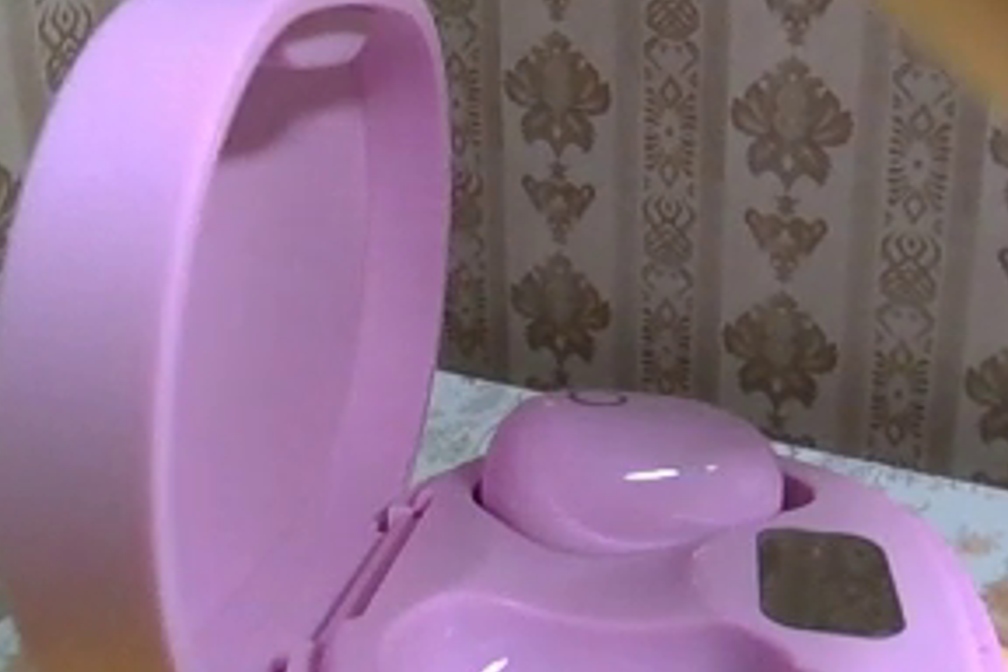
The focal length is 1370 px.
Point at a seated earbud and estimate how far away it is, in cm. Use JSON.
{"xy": [596, 474], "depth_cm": 9.0}
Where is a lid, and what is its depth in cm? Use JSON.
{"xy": [225, 274], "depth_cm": 8.0}
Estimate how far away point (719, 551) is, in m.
0.085
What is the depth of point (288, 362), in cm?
8.8
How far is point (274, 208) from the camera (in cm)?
8.6
